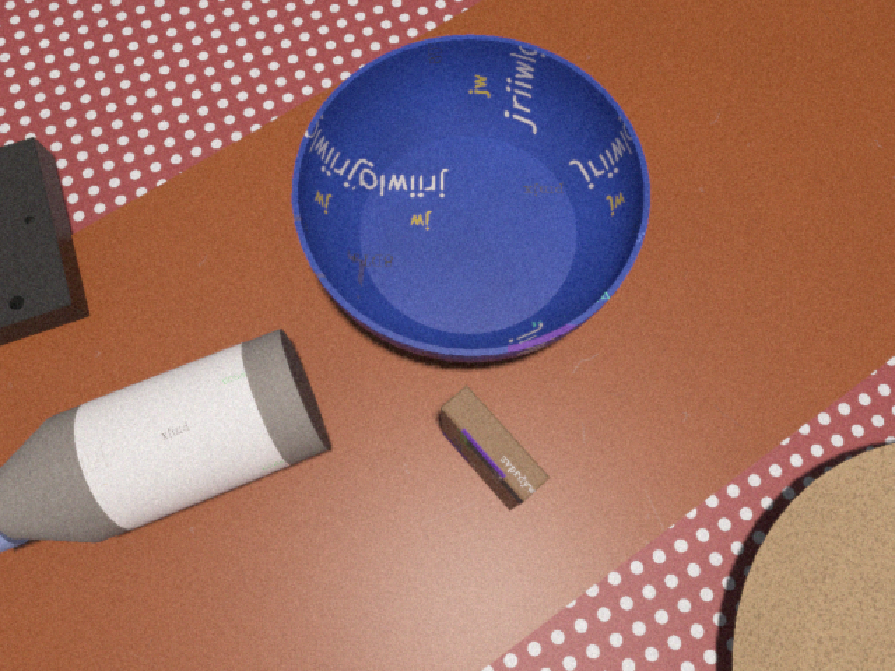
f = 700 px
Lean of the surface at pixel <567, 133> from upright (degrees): 32
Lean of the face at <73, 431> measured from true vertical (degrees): 66
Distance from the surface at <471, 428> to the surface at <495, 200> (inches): 5.0
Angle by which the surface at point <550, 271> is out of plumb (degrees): 90
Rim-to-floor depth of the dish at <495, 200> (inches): 1.7
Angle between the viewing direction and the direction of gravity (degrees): 17
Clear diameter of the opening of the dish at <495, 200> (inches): 5.3
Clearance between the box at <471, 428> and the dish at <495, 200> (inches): 0.5
